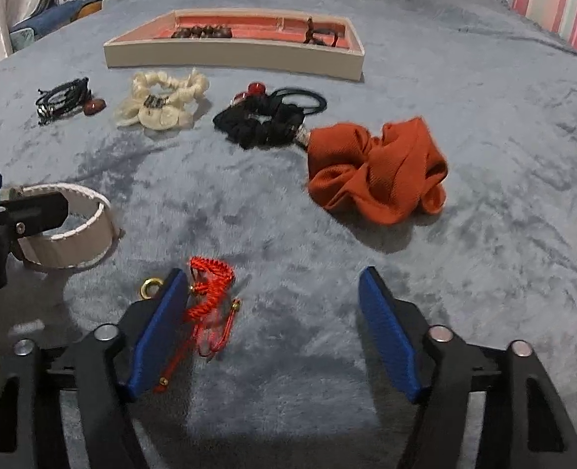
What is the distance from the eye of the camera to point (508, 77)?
0.38 meters

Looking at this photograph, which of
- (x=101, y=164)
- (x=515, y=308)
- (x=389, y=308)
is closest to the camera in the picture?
(x=389, y=308)

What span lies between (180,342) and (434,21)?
105.8 cm

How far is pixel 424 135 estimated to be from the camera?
0.14 meters

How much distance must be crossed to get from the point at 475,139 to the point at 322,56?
0.601 feet

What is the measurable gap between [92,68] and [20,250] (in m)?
0.33

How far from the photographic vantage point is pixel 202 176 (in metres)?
0.18

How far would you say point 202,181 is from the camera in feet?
0.59

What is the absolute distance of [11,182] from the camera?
165mm

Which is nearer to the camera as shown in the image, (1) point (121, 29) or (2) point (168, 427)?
(2) point (168, 427)

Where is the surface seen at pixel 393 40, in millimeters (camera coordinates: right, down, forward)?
(217, -374, 489)

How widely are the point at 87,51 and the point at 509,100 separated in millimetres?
680

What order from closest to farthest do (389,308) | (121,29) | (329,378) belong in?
(389,308), (329,378), (121,29)

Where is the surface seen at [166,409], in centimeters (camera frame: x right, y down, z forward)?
(-4.6, 7.0, 9.9)

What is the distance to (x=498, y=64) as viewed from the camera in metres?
0.42

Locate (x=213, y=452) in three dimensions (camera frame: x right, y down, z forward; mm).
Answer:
(-26, 84, 92)

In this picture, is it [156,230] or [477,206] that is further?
[477,206]

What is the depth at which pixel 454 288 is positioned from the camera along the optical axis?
5.95 inches

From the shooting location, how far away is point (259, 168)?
19.1 cm

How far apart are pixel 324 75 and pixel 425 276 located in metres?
0.25

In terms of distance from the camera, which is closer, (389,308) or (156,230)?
(389,308)

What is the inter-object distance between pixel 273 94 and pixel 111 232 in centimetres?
18.4

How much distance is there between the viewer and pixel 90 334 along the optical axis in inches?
2.69
